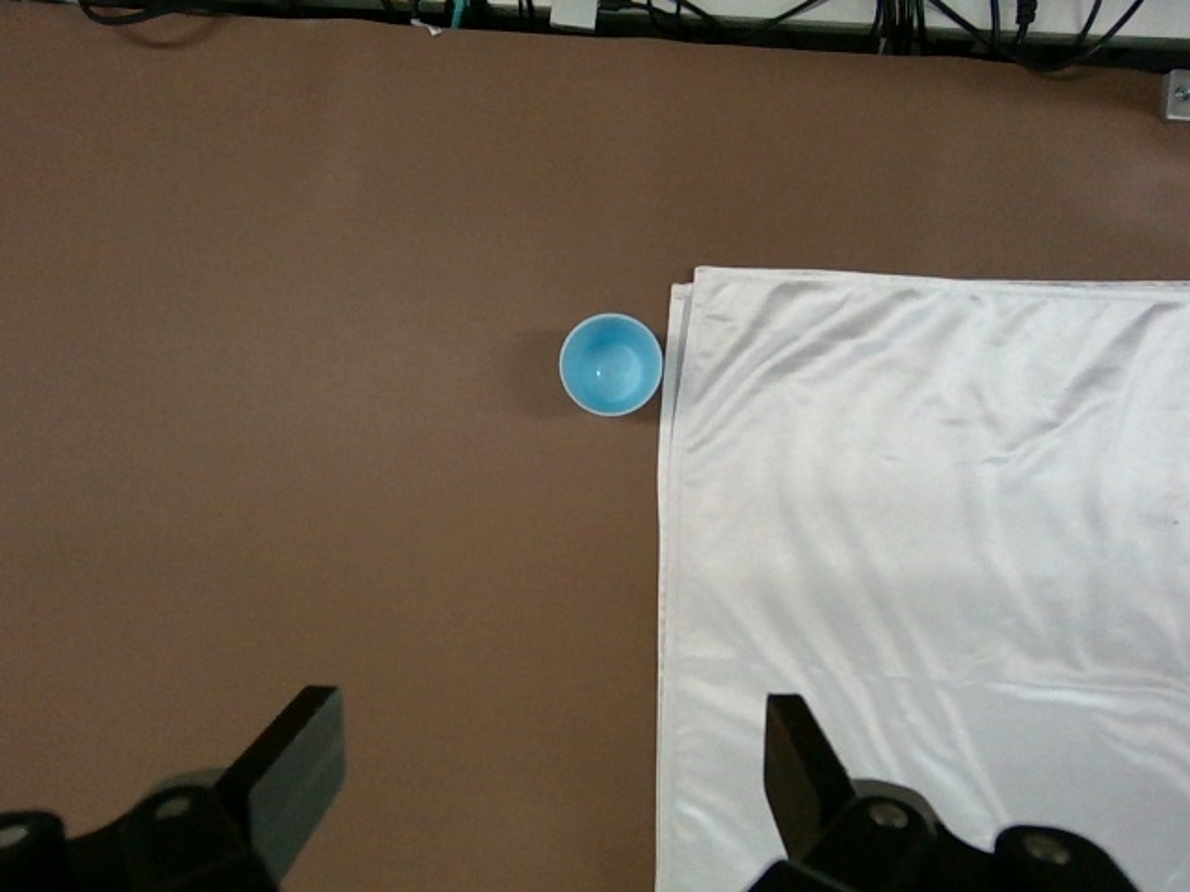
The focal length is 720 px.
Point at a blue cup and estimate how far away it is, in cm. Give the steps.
Position in the image: (608, 363)
Endpoints: (560, 365), (661, 365)
Size in pixels = 661 - 560 = 101 px
Actual size ≈ 8.0 cm
Depth = focal length * actual size / size in pixels = 720 * 8.0 / 101 = 57.0 cm
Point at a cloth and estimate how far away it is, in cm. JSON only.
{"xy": [923, 484], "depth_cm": 61.4}
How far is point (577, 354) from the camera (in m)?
0.580
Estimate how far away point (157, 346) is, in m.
0.625
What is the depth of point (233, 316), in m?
0.623
